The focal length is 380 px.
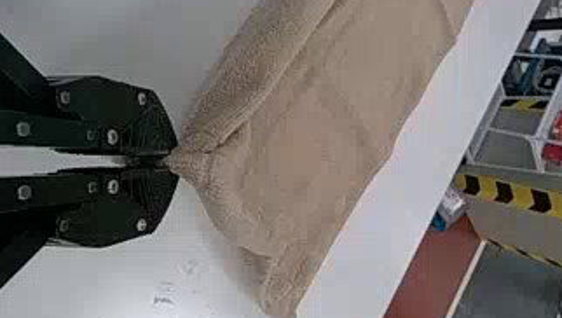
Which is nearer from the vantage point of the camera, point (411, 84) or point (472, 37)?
point (411, 84)

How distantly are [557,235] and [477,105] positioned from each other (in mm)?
1975

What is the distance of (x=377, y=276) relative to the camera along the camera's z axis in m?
0.484

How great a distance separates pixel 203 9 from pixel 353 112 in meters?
0.184

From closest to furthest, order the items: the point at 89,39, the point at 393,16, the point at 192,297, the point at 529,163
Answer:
the point at 89,39
the point at 192,297
the point at 393,16
the point at 529,163

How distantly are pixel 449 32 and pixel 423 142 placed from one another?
14.4cm

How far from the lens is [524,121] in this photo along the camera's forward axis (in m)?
2.200

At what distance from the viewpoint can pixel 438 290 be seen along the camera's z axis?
8.120ft

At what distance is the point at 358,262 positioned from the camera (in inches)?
17.81

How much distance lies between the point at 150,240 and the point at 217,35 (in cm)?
15.8

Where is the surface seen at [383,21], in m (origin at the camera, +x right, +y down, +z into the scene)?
(0.108, -0.145, 0.393)

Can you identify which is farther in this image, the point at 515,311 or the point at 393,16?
the point at 515,311

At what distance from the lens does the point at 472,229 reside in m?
2.629

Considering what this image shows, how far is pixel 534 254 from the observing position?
2.381m

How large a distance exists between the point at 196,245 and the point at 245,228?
46 mm

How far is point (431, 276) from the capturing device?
235.9 cm

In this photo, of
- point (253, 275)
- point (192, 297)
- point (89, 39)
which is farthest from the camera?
point (253, 275)

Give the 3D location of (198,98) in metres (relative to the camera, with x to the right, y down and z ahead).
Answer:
(-0.061, -0.044, 0.284)

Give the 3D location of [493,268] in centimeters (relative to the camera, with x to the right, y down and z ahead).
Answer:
(178.7, 91.9, 306.1)

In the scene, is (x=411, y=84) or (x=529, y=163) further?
(x=529, y=163)

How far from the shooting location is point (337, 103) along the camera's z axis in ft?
1.229

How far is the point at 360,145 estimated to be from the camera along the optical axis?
0.403 meters

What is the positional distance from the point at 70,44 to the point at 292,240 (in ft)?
0.778
